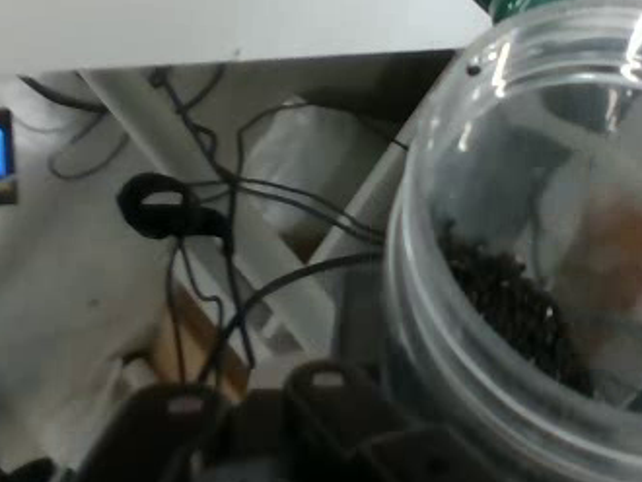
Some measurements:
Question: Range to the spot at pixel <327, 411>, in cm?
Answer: ~13.7cm.

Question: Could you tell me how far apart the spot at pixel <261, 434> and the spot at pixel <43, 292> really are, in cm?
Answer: ~143.4cm.

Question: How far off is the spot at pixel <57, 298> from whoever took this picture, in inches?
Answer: ~61.5in.

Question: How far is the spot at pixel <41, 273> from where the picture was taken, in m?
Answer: ~1.497m.

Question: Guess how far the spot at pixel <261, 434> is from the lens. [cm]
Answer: ~14.4cm.

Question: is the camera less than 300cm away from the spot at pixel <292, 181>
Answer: Yes.

